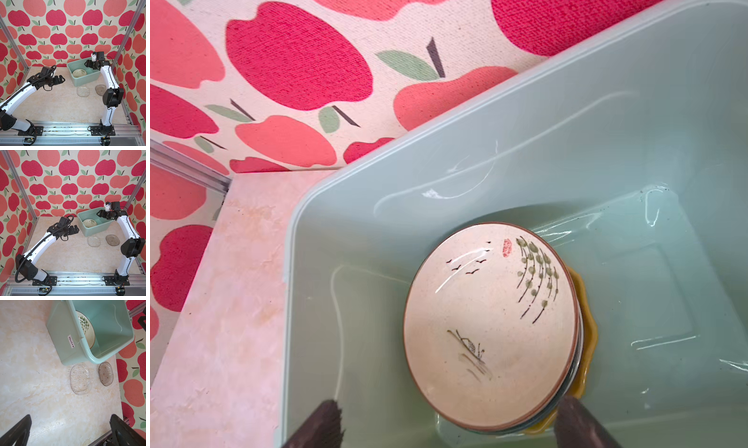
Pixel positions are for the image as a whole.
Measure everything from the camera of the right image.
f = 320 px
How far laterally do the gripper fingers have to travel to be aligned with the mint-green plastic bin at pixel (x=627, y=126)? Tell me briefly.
For the mint-green plastic bin at pixel (x=627, y=126): 14.9cm right.
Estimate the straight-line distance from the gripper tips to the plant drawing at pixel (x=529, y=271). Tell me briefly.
It's 23.4cm.
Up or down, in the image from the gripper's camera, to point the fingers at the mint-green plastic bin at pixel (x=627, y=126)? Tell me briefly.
Shift up, then it points at the mint-green plastic bin at pixel (x=627, y=126).
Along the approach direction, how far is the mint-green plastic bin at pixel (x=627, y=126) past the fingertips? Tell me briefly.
It's 20.4cm.
